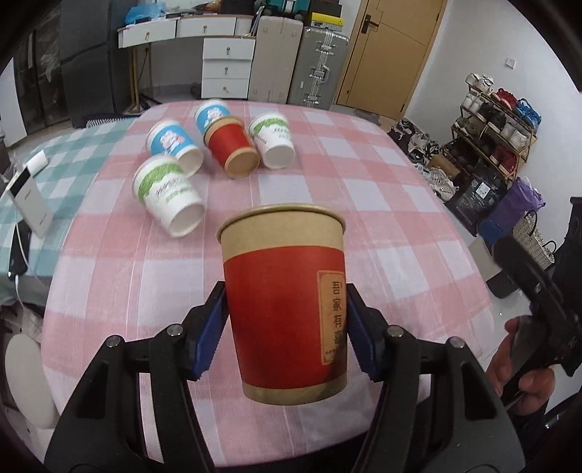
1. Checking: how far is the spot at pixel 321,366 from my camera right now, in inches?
3.2 in.
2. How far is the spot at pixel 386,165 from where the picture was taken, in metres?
0.463 m, roughly.
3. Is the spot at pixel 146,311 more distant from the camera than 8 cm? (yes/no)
yes
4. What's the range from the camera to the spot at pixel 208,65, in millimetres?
That's 1171 mm.
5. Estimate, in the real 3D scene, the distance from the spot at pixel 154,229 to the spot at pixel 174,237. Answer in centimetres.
About 3.9 cm apart.
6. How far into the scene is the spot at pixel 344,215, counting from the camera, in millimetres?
Roughly 327 mm from the viewpoint.
